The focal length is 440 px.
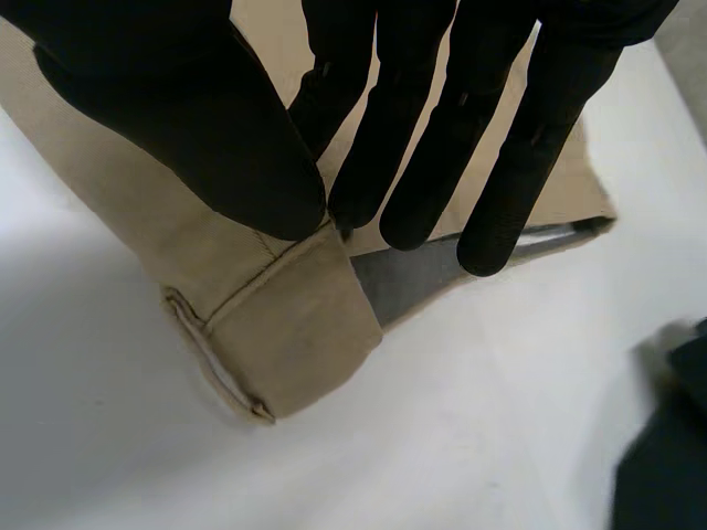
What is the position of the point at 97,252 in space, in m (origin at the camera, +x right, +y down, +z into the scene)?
(-0.090, -0.003, 0.155)

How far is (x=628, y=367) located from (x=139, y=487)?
0.32 m

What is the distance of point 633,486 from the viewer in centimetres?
25.8

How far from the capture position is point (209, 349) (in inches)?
6.15

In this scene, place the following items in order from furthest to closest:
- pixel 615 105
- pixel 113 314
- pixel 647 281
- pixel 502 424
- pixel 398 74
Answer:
pixel 615 105 → pixel 647 281 → pixel 502 424 → pixel 113 314 → pixel 398 74

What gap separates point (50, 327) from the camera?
141 millimetres

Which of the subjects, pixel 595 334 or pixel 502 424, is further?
pixel 595 334

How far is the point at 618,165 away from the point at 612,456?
10.49 inches

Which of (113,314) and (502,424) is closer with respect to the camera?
(113,314)

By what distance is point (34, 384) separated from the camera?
0.438ft

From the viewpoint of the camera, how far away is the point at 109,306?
15.2 centimetres

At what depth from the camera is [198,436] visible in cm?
15.3

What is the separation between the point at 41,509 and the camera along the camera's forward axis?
12.6 centimetres

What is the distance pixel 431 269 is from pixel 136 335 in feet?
0.49

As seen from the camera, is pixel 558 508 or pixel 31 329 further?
pixel 558 508

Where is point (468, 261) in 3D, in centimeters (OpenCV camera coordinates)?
(3.4, 0.0, 12.5)

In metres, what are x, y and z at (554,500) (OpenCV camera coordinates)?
(0.112, 0.131, 0.235)

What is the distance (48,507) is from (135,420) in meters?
0.03

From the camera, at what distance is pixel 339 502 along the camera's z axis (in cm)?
17.3

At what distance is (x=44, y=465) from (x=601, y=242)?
0.37 meters

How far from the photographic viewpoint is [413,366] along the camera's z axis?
0.21m

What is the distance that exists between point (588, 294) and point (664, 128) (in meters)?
0.33

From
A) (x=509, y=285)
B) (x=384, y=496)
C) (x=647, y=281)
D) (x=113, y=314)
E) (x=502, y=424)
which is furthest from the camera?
(x=647, y=281)
